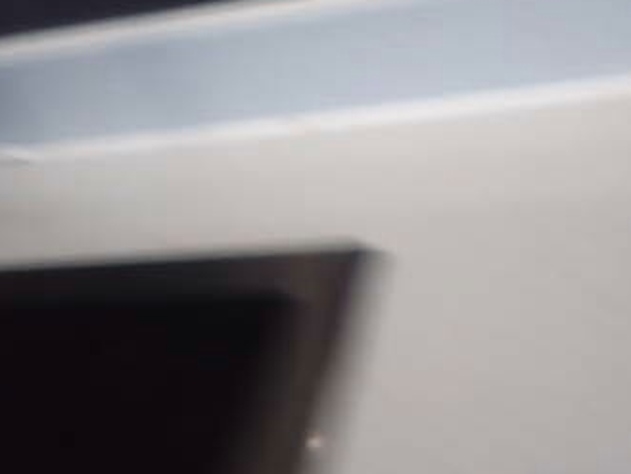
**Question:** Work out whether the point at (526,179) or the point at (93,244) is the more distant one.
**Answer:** The point at (93,244).

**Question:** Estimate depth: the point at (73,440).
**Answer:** 27.4 cm.

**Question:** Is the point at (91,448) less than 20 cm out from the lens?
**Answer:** No.

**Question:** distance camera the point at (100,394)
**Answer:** 29.0 cm.

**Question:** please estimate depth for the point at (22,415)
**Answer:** 29.2 cm.

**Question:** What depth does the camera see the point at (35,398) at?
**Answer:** 30.0 cm.

